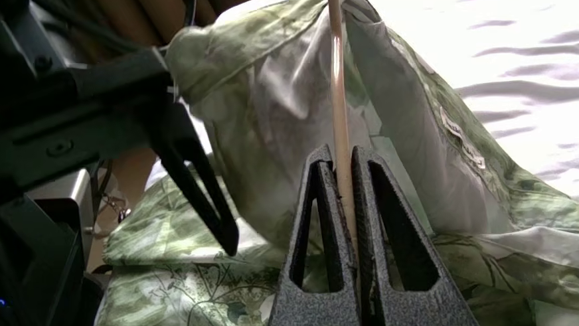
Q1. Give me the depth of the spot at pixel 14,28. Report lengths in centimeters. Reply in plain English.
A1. The range from the camera to the spot at pixel 14,28 is 17.7 cm.

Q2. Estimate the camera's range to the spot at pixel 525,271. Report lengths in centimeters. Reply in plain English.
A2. In this image, the depth of the spot at pixel 525,271 is roughly 24.3 cm.

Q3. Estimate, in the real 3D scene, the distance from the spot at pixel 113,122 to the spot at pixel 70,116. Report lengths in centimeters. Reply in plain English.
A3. From the spot at pixel 113,122 to the spot at pixel 70,116 it is 1.6 cm.

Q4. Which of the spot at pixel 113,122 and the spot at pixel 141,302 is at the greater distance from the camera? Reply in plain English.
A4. Ranking the spot at pixel 113,122 and the spot at pixel 141,302 by depth, the farther comes out as the spot at pixel 141,302.

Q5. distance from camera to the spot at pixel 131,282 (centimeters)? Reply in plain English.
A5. Seen from the camera, the spot at pixel 131,282 lies at a depth of 44.3 cm.

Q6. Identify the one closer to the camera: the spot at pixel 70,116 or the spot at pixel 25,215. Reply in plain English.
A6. Of the spot at pixel 70,116 and the spot at pixel 25,215, the lower depth value goes to the spot at pixel 70,116.

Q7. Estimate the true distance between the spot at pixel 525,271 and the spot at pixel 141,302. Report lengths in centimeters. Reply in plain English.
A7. The Euclidean distance from the spot at pixel 525,271 to the spot at pixel 141,302 measures 33.9 cm.

